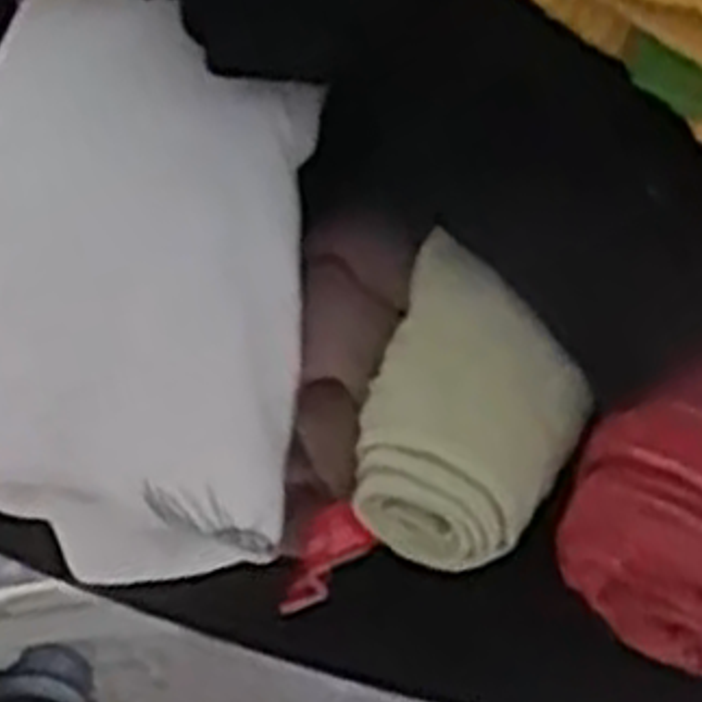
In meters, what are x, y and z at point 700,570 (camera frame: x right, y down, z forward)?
(0.097, 0.060, 0.474)

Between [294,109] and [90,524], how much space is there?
14.8cm

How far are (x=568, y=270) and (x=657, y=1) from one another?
8.8 centimetres

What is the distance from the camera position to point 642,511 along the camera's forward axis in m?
0.476

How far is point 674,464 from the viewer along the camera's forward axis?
1.614ft

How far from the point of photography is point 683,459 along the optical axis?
1.618ft

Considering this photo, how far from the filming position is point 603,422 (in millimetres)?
506

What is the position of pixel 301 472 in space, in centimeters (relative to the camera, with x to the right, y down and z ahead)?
(-1.6, 3.9, 53.6)

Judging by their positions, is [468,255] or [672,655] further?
[468,255]

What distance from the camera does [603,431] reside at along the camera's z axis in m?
0.504

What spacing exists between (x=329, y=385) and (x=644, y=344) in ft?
0.321

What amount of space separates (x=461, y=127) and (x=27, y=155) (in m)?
0.140

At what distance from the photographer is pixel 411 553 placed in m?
0.498

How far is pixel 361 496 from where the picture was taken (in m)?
0.488

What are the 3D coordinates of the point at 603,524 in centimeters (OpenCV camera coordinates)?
(7.1, 4.9, 48.0)

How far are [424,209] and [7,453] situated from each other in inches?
5.97

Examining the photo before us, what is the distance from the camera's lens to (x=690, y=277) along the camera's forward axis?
0.514m

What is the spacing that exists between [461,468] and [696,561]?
0.070 meters

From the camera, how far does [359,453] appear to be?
489 millimetres
